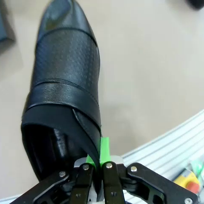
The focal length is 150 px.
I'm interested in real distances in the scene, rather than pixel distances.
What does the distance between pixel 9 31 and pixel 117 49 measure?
0.897 feet

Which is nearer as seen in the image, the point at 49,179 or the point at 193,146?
the point at 49,179

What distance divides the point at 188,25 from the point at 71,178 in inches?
19.07

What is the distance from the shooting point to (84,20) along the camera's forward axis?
15.1 cm

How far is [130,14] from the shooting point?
0.358 metres

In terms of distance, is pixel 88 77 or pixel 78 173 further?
pixel 88 77

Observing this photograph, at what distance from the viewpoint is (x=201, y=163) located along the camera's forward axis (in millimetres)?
462

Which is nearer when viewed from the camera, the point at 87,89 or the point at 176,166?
the point at 87,89

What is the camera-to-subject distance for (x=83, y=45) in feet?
0.456

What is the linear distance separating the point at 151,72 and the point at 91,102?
0.875 feet

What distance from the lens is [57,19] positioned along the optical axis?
14.7cm

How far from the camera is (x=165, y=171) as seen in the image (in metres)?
0.465

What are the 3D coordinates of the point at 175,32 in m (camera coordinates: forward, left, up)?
(0.364, -0.205, 0.194)

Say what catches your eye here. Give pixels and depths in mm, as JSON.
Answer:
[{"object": "held loafer", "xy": [65, 94], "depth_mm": 112}]

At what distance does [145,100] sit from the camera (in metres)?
0.343

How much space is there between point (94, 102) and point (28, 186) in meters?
0.325

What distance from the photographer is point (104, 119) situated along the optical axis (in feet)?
1.095

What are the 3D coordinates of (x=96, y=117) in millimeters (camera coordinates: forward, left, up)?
(125, 4, -13)
